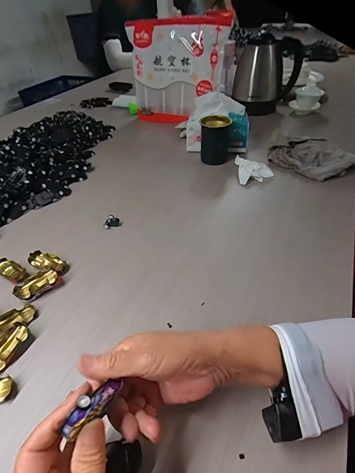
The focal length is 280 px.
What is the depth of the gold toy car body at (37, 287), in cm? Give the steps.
Opposite edges: (16, 297), (57, 273)
Real span ~ 7.4 cm
Span in the image = sqrt((57 - 16)**2 + (297 - 273)**2) = 48 px
Distance = focal length * real span / span in the image = 280 * 7.4 / 48 = 43.2 cm
